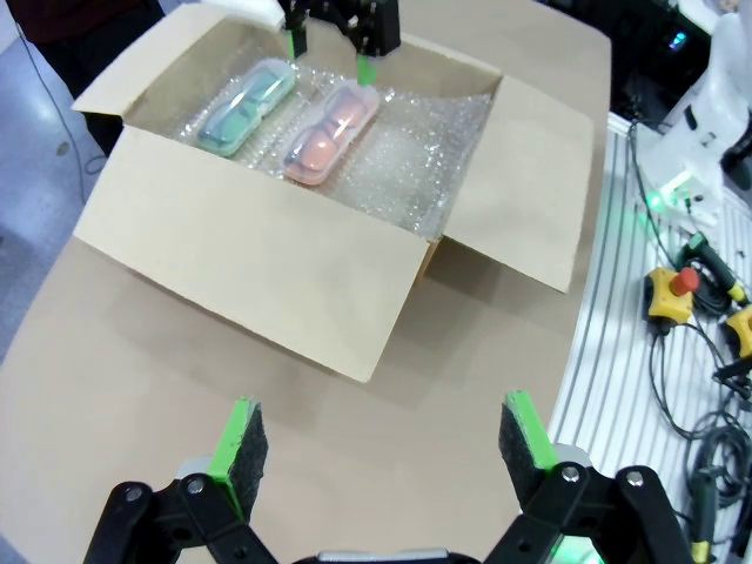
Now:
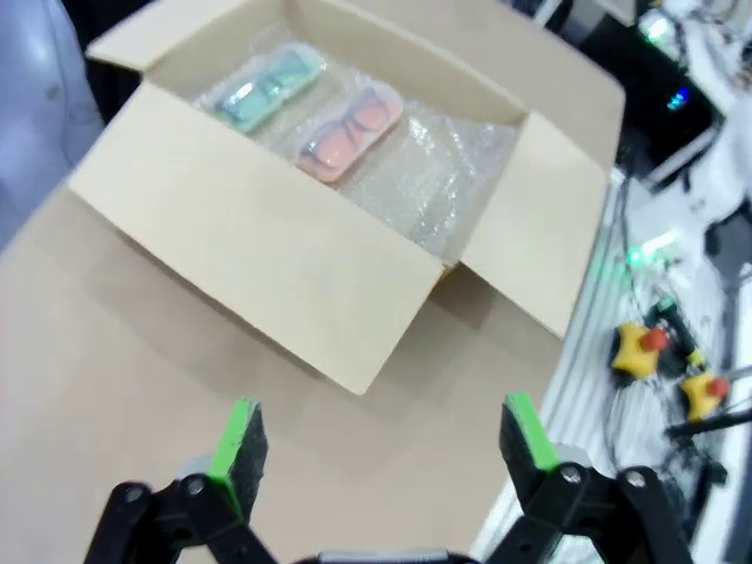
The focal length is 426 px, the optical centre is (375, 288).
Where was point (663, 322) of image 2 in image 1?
[694, 263]
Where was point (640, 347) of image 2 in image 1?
[672, 292]
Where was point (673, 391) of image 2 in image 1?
[718, 331]
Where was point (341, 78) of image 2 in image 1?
[315, 83]
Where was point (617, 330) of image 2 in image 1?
[648, 278]
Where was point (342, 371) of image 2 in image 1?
[344, 363]
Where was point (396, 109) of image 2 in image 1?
[373, 102]
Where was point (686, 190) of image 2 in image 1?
[693, 126]
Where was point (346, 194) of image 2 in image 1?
[332, 193]
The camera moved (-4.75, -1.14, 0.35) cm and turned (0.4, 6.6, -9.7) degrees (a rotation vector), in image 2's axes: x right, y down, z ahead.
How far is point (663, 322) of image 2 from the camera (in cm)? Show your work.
Match in image 1: (694, 263)
Lens distortion: too large to triangulate
Depth by eye ≈ 70.3 cm
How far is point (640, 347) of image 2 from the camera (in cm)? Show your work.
Match in image 1: (672, 292)
Lens distortion: too large to triangulate
Depth by eye ≈ 62.3 cm
